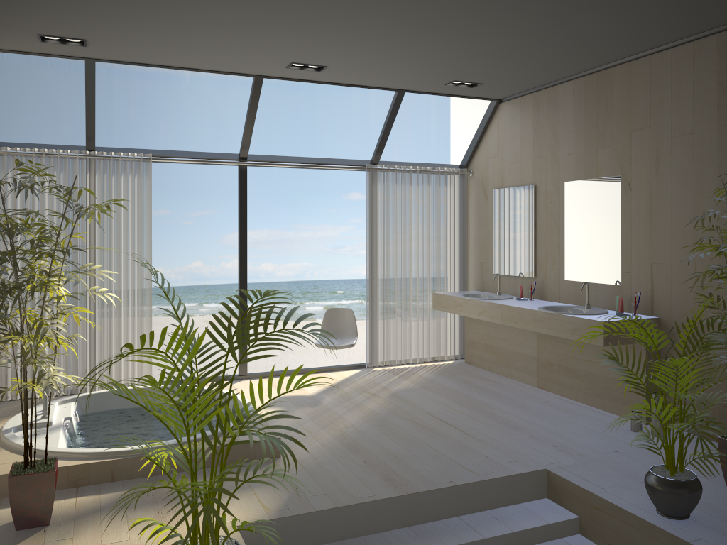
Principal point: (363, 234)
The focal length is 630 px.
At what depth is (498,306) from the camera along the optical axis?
5529mm

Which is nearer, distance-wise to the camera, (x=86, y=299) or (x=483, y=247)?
(x=86, y=299)

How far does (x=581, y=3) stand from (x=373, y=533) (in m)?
3.21

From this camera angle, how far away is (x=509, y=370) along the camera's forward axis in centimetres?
604

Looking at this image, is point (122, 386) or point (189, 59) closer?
point (122, 386)

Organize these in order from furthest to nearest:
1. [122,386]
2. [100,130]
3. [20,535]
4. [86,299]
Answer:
[100,130] → [86,299] → [20,535] → [122,386]

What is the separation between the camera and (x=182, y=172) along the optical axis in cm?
1576

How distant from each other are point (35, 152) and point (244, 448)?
3122 millimetres

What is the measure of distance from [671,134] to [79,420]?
188 inches

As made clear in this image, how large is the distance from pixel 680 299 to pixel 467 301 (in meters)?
2.00

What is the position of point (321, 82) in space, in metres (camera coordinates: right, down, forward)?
(-0.37, -1.36, 5.62)

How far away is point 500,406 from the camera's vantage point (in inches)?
199

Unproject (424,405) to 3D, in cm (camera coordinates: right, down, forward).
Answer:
(50, 138, 509)

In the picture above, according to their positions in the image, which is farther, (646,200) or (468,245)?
(468,245)

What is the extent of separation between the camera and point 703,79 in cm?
427

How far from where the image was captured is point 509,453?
3.98m

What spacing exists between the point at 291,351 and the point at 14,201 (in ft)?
39.0

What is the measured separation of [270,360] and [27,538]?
13697 mm

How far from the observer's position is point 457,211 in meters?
6.83

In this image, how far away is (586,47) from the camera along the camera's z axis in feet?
15.1

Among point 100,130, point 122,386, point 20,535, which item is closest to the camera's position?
point 122,386

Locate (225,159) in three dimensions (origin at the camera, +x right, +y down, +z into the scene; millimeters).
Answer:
(-1301, -712, 5922)

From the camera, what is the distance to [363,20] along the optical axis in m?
4.03
